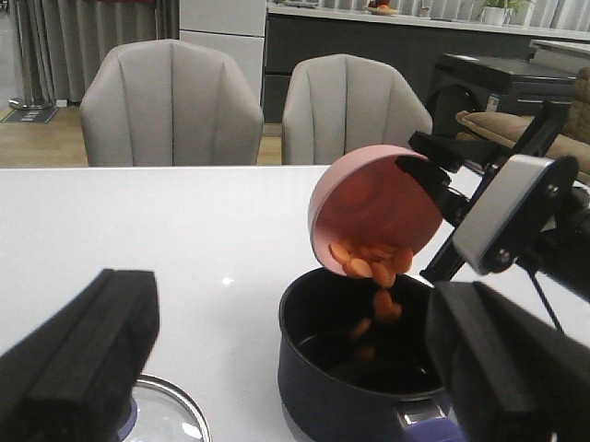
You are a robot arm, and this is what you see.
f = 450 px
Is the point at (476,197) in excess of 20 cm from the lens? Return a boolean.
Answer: true
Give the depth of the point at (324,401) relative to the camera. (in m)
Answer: It's about 0.352 m away.
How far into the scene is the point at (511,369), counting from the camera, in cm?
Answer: 7.9 cm.
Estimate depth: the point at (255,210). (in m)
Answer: Roughly 0.759 m.
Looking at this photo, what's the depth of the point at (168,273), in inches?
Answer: Around 22.7 in.
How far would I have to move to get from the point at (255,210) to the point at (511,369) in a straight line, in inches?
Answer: About 27.1 in, straight-line.
